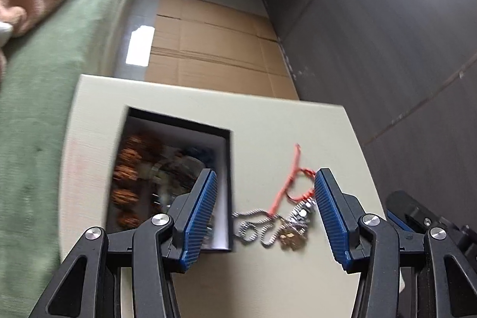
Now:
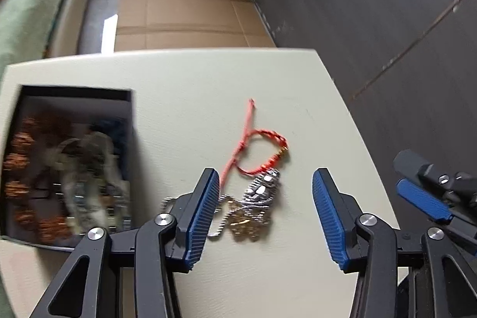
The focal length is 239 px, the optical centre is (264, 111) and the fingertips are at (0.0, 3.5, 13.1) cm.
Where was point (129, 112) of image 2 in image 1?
[224, 147]
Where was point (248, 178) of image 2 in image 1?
[293, 203]
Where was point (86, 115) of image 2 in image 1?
[176, 140]
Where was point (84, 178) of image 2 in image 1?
[176, 192]
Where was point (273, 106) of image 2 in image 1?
[309, 149]
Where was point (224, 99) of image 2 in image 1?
[277, 141]
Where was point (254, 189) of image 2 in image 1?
[297, 212]
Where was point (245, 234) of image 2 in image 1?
[290, 245]
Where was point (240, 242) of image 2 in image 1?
[286, 252]
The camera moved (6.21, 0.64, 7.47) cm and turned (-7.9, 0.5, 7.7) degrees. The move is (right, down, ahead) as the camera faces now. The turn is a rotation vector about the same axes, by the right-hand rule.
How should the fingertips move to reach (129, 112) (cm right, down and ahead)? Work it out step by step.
Same point in image 1: (224, 147)
Lens distortion: too large to triangulate
Estimated depth ≈ 14.7 cm
Right of the camera ≈ -9.4 cm
Down from the camera ≈ 0.1 cm
Offset = (right, down, depth) − fingertips = (-9.4, 0.1, 14.7) − (0.0, 3.5, 13.1) = (-9.4, -3.4, 1.6) cm
Would closing now pinch that exact spot? no
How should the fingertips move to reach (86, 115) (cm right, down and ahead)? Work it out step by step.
Same point in image 1: (176, 140)
Lens distortion: too large to triangulate
Estimated depth ≈ 15.6 cm
Right of the camera ≈ -14.6 cm
Down from the camera ≈ 0.3 cm
Offset = (right, down, depth) − fingertips = (-14.6, 0.3, 15.6) − (0.0, 3.5, 13.1) = (-14.6, -3.2, 2.5) cm
Would closing now pinch that exact spot? no
